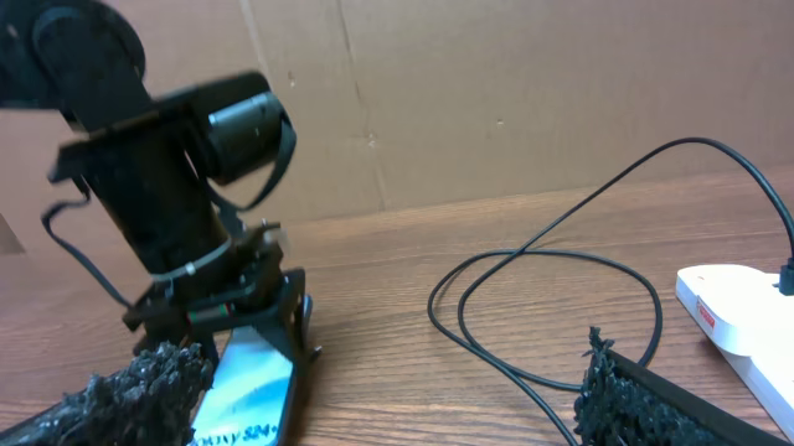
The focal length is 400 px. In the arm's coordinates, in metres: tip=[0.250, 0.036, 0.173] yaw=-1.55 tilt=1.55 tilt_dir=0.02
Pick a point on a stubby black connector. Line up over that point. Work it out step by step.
Stubby black connector: pixel (787, 270)
Going straight down, the gripper lands: below the picture
Error right in the picture ≈ 0.243 m
Error up in the picture ≈ 0.158 m
Picture right, in the arm's axes = (cos(yaw), sin(yaw)) = (cos(-1.55), sin(-1.55)) = (0.021, -1.000)
Picture up, in the arm's axes = (-sin(yaw), cos(yaw)) = (1.000, 0.021)
Move = error right · picture right + error up · picture up = 0.243 · (0.021, -1.000) + 0.158 · (1.000, 0.021) = (0.163, -0.240) m
Target = tip + move = (0.250, 0.036) + (0.163, -0.240) = (0.413, -0.204) m
Length of the move = √(0.163² + (-0.240)²) = 0.290 m
Lined up already (within 0.02 m)? 0.290 ≥ 0.02, so no
